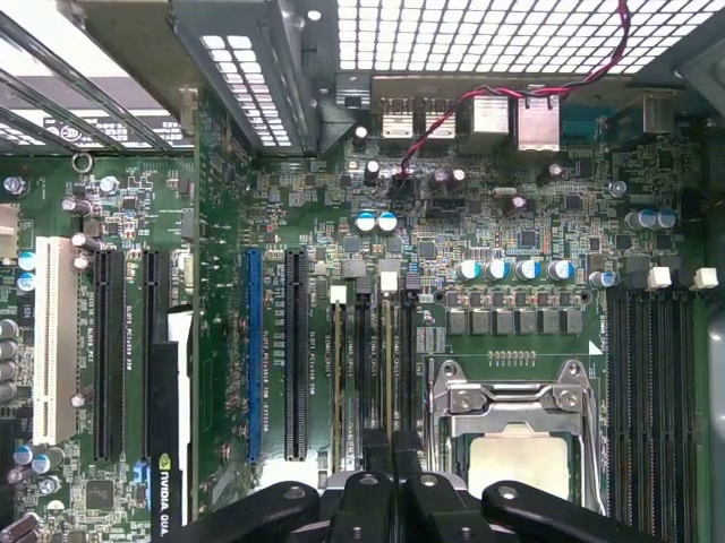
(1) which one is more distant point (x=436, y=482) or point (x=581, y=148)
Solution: point (x=581, y=148)
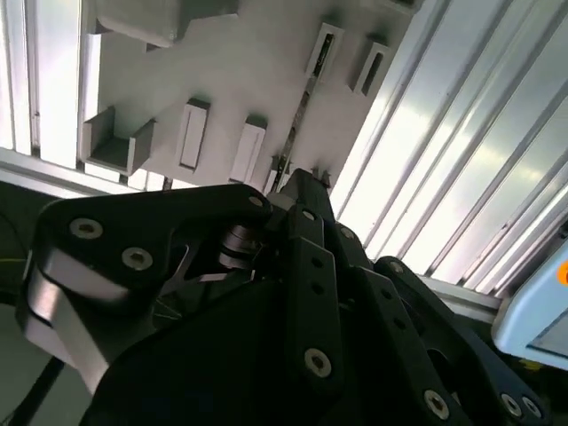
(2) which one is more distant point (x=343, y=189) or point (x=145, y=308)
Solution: point (x=343, y=189)
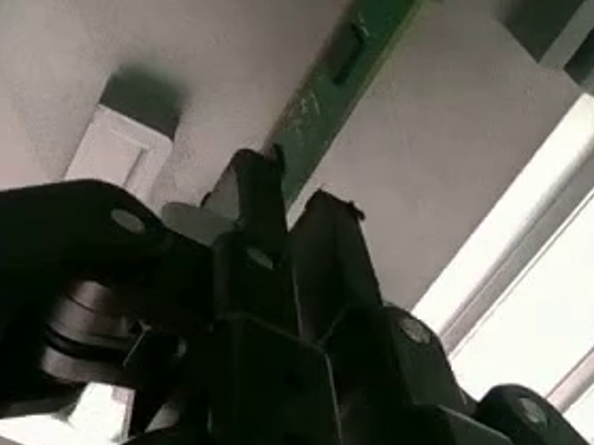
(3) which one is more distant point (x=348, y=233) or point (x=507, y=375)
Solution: point (x=507, y=375)
